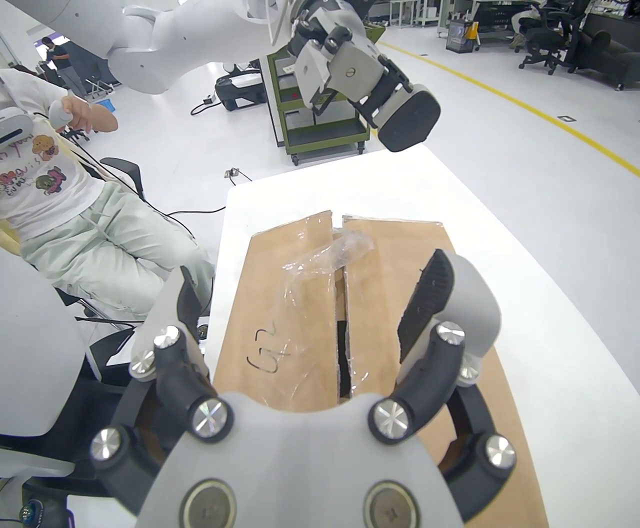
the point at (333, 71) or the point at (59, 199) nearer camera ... the point at (333, 71)
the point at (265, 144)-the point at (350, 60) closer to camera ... the point at (350, 60)
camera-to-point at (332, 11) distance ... 0.182 metres
